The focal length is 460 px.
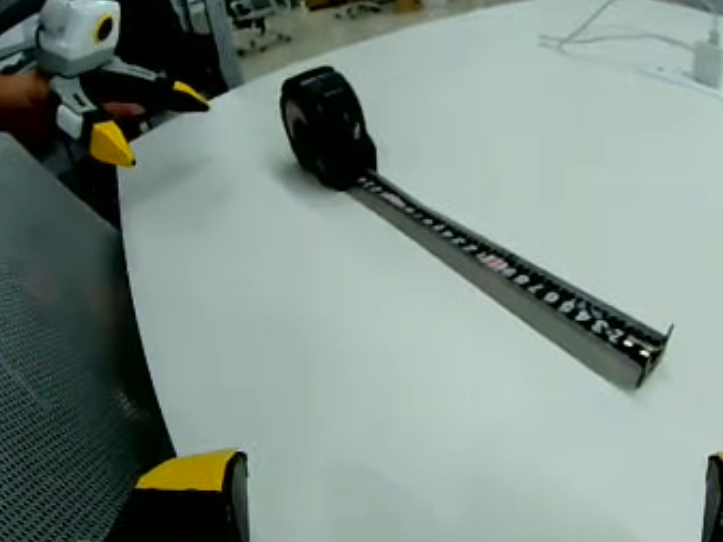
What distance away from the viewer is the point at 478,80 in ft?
1.479

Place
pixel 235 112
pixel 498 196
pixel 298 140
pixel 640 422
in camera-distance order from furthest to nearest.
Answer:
pixel 235 112, pixel 298 140, pixel 498 196, pixel 640 422

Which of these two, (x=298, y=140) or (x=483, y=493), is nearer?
(x=483, y=493)

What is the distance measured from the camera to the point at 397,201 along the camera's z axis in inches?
12.16

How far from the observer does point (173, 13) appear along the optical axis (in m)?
0.975

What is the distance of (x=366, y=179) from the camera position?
34.1 centimetres

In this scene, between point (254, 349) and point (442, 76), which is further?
point (442, 76)

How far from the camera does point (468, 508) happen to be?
153 millimetres

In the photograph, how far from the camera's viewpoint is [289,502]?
172mm

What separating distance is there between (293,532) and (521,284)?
0.521ft

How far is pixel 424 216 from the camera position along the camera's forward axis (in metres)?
0.288

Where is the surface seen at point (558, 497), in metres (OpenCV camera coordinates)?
(0.068, 0.087, 0.145)

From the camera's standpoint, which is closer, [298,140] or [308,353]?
[308,353]

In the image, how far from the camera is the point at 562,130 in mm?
333

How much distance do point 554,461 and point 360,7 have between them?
4.885m

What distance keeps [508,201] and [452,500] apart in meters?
0.193

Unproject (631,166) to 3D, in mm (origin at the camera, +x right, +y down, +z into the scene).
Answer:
(189, -73, 276)

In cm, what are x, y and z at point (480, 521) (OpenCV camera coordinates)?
(3.9, 9.4, 14.8)

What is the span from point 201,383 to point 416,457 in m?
0.122

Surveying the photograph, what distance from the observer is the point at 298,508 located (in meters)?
0.169

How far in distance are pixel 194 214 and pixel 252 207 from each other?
6.4 centimetres

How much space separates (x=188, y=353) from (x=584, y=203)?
0.257 metres

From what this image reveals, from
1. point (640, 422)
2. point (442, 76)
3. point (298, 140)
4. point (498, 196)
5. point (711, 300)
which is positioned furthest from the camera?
point (442, 76)
